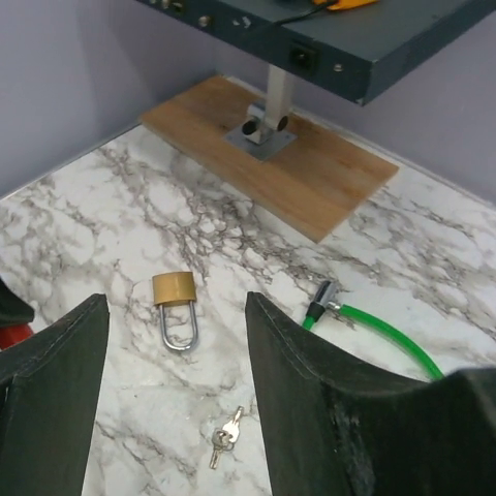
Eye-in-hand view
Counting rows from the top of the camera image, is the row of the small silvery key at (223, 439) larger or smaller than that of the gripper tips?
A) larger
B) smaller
A)
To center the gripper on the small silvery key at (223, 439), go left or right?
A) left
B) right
B)
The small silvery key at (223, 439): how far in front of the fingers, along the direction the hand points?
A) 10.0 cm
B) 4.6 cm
B)
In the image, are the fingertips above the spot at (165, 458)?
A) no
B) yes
B)
